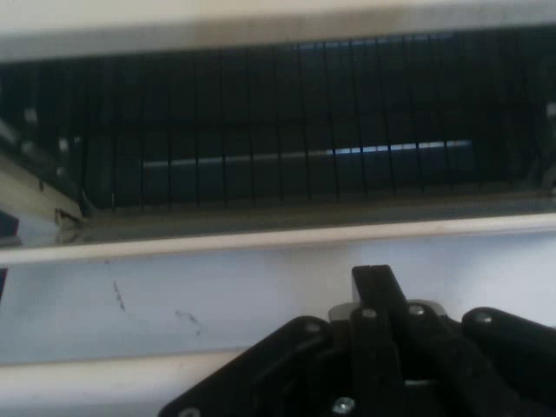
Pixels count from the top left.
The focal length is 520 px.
the spot at (187, 195) depth	17.5 in.
depth of the spot at (384, 249)	18.3 in.
direct distance the spot at (172, 351)–the spot at (192, 316)	1.3 in.
the spot at (192, 316) range from camera	17.8 in.
the spot at (172, 351) depth value	17.5 in.
the spot at (155, 258) distance from viewpoint	18.3 in.
range to the spot at (89, 310)	17.9 in.
